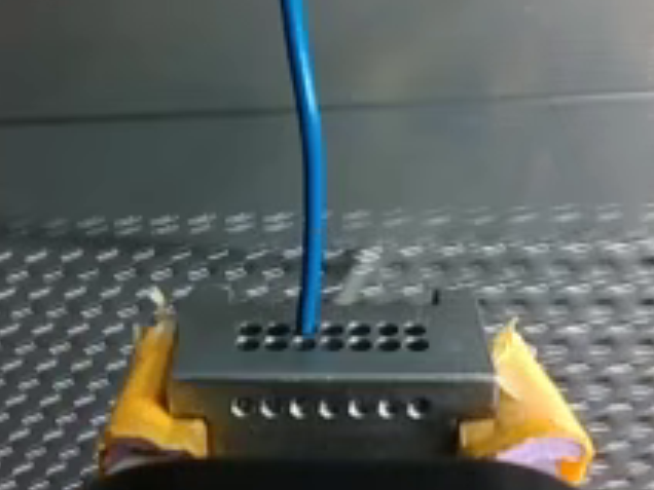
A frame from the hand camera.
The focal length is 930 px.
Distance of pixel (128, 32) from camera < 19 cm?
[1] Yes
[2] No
[2]
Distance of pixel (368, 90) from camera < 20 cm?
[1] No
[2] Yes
[1]
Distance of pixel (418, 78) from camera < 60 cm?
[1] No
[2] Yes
[2]
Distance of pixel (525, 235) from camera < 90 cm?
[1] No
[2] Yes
[2]
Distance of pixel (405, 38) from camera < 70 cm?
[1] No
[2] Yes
[2]
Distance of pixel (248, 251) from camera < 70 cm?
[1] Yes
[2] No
[1]
